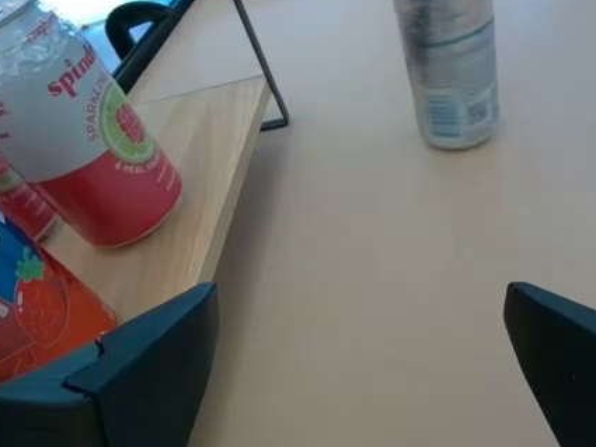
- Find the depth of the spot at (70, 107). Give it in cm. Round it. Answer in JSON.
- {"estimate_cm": 21}
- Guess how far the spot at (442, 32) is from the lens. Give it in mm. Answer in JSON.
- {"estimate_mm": 245}
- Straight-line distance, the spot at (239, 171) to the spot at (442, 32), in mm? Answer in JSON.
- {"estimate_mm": 145}
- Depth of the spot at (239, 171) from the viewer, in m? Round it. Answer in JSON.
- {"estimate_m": 0.29}
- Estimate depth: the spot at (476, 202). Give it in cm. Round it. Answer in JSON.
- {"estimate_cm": 27}
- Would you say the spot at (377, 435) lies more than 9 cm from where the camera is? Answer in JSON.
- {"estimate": true}
